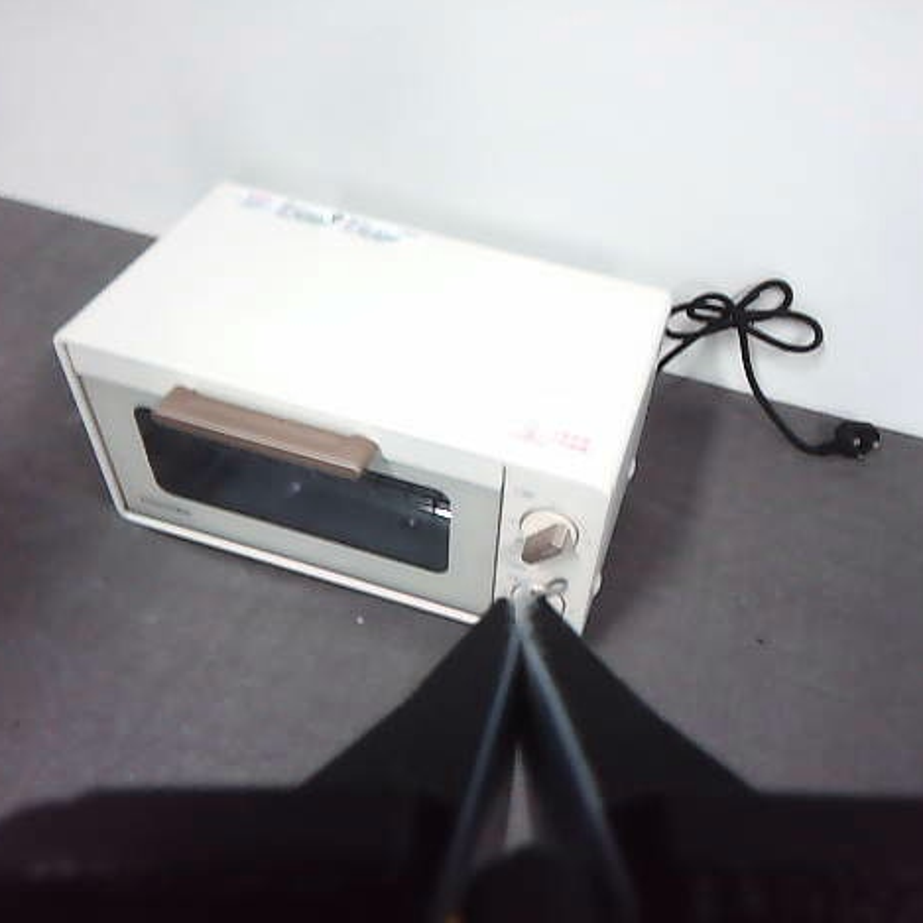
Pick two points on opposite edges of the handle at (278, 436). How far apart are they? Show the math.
Physical span ≈ 13.6 cm
Edge pixels: (159, 403), (369, 462)
Span in pixels = √((369 − 159)² + (462 − 403)²) = 218 px
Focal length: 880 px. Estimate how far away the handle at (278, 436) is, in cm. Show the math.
Depth = focal length × physical span ÷ span in pixels = 880 × 13.6 ÷ 218 = 54.9 cm
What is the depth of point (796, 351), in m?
0.831
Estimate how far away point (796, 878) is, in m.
0.053
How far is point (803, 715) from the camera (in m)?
0.646
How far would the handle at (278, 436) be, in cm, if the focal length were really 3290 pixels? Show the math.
Depth = focal length × physical span ÷ span in pixels = 3290 × 13.6 ÷ 218 = 205.2 cm
